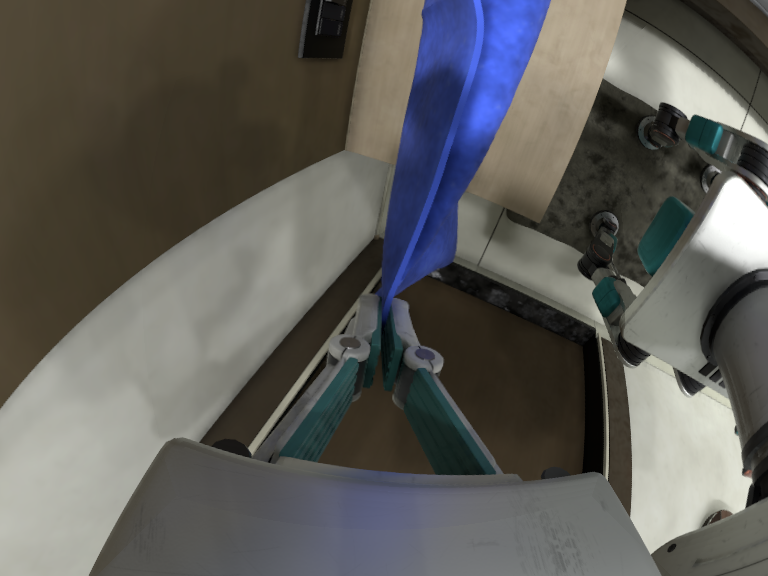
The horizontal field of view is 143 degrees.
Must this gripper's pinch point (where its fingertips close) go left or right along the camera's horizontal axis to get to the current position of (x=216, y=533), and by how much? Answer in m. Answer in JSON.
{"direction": "left", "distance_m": 0.022}

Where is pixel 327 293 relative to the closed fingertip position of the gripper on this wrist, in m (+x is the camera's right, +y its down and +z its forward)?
(-0.147, -0.007, 0.631)

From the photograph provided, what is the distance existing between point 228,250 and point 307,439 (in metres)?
0.375

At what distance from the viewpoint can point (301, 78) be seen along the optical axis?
1.067 ft

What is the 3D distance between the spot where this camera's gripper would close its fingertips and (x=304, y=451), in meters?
0.103

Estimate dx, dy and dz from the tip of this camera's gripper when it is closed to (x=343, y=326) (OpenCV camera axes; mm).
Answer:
(-96, 72, 566)

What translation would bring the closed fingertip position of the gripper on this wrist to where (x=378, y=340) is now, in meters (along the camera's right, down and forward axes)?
(-0.001, 0.001, -0.040)

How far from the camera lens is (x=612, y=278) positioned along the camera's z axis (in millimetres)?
522

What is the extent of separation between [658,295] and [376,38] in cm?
57.4

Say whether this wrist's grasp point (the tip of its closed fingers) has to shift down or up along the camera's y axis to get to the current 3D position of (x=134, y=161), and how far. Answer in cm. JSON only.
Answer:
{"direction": "up", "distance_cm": 12.7}

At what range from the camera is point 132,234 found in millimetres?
211

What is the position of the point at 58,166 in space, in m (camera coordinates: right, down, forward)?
(-0.230, -0.086, 0.116)

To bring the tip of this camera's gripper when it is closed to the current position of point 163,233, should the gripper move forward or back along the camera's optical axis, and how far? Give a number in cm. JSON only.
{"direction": "forward", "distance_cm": 7.6}

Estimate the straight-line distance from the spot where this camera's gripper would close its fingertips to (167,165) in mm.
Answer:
242

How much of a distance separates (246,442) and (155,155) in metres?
0.498

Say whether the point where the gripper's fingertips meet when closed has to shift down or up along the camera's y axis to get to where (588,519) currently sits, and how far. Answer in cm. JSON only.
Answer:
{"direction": "down", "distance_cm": 2.3}

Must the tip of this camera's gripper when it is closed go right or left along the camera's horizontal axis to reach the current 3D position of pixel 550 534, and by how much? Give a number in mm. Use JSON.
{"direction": "right", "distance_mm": 31}

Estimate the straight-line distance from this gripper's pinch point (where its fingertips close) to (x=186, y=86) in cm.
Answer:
26.5

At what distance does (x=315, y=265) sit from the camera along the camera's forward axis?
0.682 metres

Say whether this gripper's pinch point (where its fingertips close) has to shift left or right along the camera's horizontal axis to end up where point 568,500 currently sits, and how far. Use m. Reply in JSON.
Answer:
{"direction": "right", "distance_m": 0.039}
